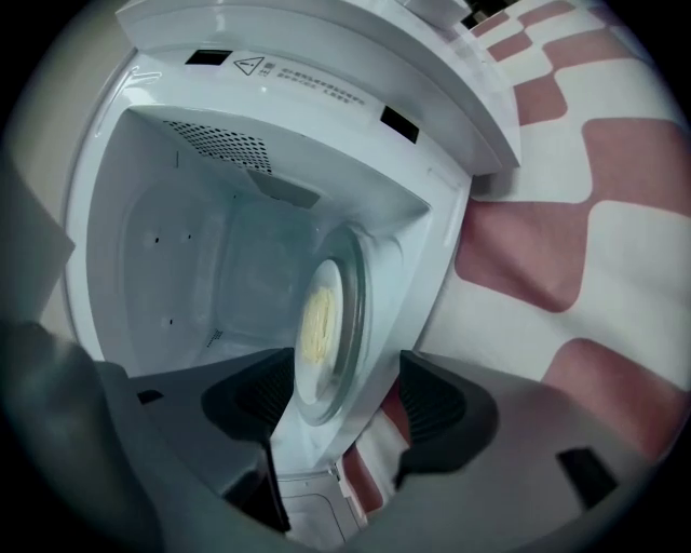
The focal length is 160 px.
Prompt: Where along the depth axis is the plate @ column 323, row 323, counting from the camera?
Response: 15.0 centimetres

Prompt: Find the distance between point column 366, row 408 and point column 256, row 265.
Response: 28.8 centimetres

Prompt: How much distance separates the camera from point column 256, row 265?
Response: 28.8 centimetres

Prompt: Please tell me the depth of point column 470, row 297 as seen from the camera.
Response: 9.5 centimetres

